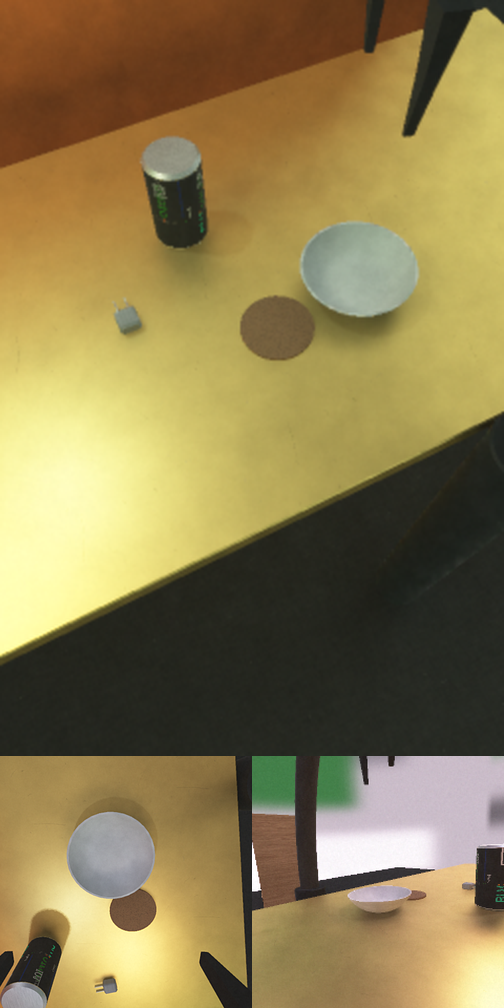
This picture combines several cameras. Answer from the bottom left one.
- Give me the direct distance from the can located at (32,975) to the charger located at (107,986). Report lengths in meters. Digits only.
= 0.176
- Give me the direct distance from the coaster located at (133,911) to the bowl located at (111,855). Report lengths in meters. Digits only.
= 0.111
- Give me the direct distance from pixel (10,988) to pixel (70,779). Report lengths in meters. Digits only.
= 0.313
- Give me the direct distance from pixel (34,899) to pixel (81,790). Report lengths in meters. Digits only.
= 0.202
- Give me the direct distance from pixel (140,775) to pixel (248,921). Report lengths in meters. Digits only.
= 1.194
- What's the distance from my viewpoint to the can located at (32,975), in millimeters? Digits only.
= 315
